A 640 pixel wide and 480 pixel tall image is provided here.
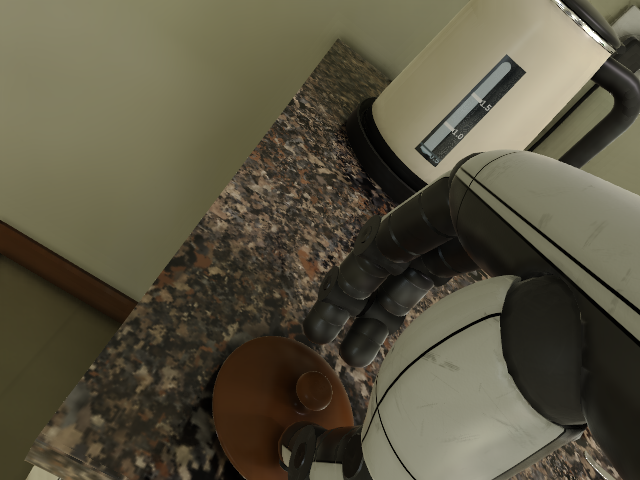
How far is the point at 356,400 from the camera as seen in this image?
11.45 inches

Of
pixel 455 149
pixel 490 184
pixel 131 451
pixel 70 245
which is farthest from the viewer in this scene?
pixel 70 245

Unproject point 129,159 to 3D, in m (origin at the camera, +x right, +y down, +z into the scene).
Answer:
(-0.364, -0.154, 0.887)

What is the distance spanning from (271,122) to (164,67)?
0.19 meters

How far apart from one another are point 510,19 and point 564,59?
55 mm

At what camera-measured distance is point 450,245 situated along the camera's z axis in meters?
0.21

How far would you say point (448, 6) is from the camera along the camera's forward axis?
61.1 cm

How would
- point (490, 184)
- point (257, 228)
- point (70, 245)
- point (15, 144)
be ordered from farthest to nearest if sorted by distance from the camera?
1. point (70, 245)
2. point (15, 144)
3. point (257, 228)
4. point (490, 184)

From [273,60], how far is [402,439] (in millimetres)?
683

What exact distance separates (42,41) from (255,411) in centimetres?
81.5

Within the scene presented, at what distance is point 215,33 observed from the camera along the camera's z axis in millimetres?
703

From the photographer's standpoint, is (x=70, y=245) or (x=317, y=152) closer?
(x=317, y=152)

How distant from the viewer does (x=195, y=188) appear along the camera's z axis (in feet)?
2.93

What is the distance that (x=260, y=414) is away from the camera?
0.23m

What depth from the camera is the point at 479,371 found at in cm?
9.8

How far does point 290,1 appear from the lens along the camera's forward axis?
0.65 metres

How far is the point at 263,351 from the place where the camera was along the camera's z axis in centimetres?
25.5

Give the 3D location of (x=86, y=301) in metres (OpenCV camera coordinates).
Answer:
(-0.590, 0.156, 1.175)

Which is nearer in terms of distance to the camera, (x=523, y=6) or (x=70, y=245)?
(x=523, y=6)

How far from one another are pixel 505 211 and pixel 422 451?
64mm

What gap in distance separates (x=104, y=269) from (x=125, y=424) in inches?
38.98

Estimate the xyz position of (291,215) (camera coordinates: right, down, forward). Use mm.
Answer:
(-22, -19, 365)

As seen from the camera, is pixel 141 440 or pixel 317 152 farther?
pixel 317 152
